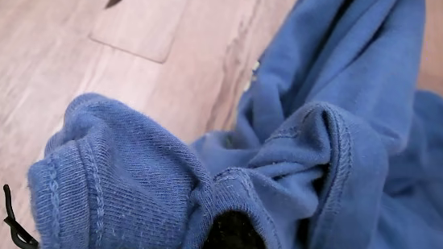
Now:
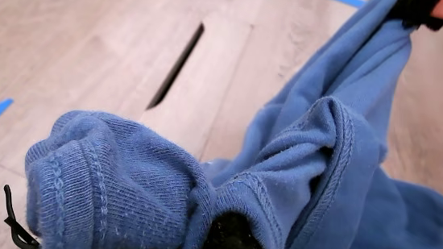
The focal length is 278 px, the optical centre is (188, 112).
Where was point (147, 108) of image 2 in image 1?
[107, 6]
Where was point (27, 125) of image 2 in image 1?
out of view
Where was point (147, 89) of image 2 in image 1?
out of view
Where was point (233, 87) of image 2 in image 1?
out of view
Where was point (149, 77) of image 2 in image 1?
out of view
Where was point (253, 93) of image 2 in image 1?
out of view
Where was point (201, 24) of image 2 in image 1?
out of view
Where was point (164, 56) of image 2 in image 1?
out of view
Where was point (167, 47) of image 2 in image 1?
out of view
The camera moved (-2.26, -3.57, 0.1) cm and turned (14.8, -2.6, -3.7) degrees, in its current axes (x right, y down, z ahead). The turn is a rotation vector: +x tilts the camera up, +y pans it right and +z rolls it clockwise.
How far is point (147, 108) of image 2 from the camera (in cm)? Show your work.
In image 1: (107, 6)
Lens distortion: small
Without the rotation = (107, 6) rotated by (-14.8, 2.6, 3.7) degrees = (129, 79)
Disparity in y = 79 − 108 = -29 px
Pixels from centre = 79 − 112 = -33 px
Depth = (focal length × move down − pixels from centre × move ahead) ÷ disparity = (278 × (-3.57) − (-33) × 0.1) ÷ (-29) = (-992.46 − (-3.3)) ÷ (-29) = -989.16 ÷ (-29) = 34.1 cm
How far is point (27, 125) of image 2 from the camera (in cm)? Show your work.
In image 1: out of view, so can't triangulate
Depth by eye ≈ 30.8 cm
